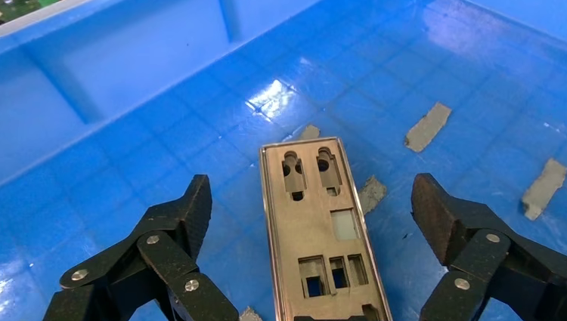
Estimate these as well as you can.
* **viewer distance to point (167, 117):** 32.6 cm
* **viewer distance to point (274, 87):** 33.8 cm
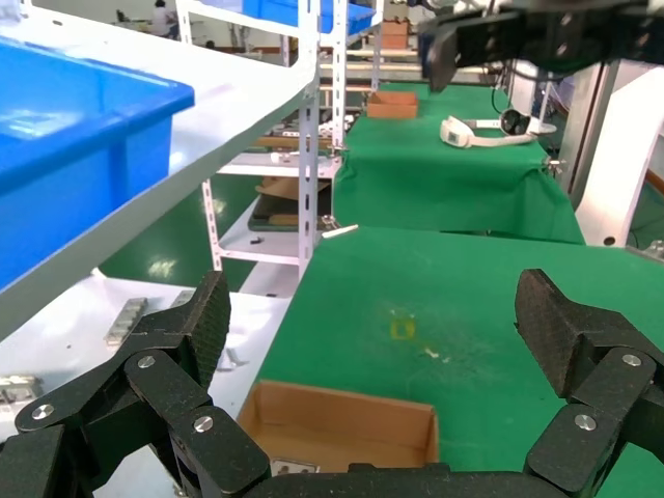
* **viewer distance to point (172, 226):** 248.1 cm
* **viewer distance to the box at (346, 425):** 44.2 cm
